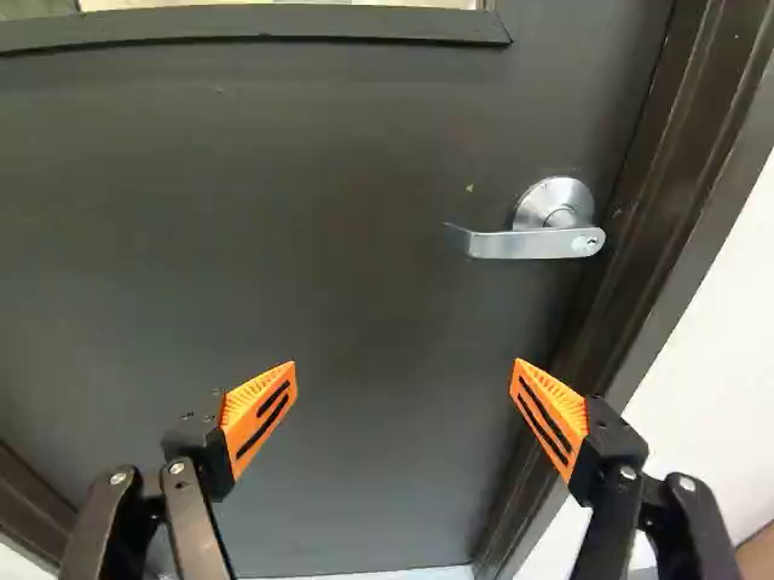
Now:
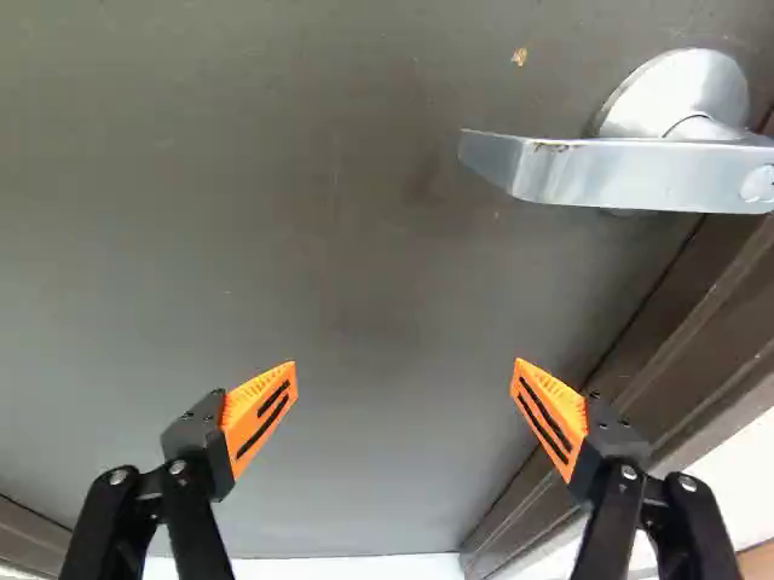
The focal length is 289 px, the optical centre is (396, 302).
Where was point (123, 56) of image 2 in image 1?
[275, 192]
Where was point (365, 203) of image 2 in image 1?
[392, 258]
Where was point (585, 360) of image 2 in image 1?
[541, 356]
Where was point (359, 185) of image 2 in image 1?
[389, 249]
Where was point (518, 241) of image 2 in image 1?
[481, 276]
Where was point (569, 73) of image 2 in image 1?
[494, 192]
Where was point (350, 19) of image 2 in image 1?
[387, 176]
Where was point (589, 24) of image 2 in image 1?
[501, 171]
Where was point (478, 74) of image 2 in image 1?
[449, 195]
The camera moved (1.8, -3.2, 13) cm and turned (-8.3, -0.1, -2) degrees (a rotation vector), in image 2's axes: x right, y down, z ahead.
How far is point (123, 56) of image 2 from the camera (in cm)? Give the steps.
Same point in image 1: (275, 192)
Lens distortion: too large to triangulate
Estimated depth ≈ 13.2 cm
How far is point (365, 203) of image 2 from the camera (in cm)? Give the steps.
Same point in image 1: (392, 258)
Lens distortion: small
With the camera's turn undone = (392, 258) rotated by (8.3, 0.1, 2) degrees = (395, 214)
Disparity in x = 395 - 365 = 30 px
Pixels from centre = 395 - 396 = -1 px
Depth = (focal length × move right - pixels from centre × move ahead) / disparity = (289 × 1.8 - (-1) × 13) / 30 = (520.2 - (-13)) / 30 = 533.2 / 30 = 17.8 cm
